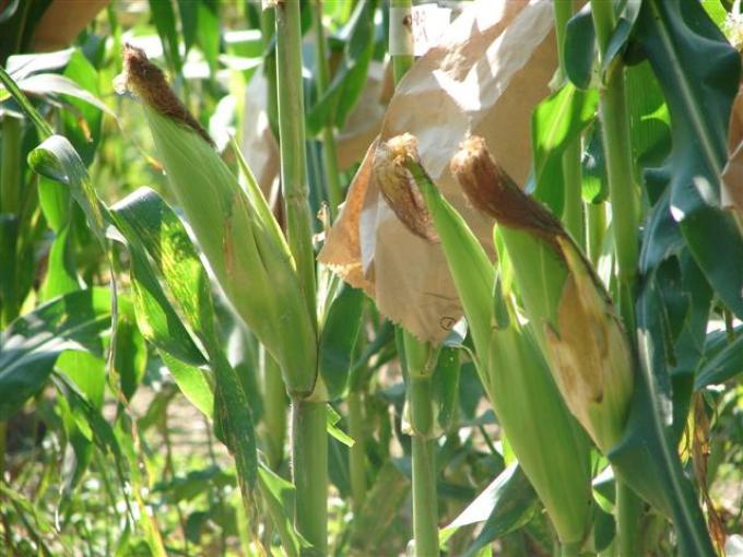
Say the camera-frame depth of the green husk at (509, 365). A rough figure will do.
1.2 m or so.
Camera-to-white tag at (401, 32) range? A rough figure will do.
The depth is 1.3 m.
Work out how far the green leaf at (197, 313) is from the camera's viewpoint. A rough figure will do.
Roughly 1.3 m.
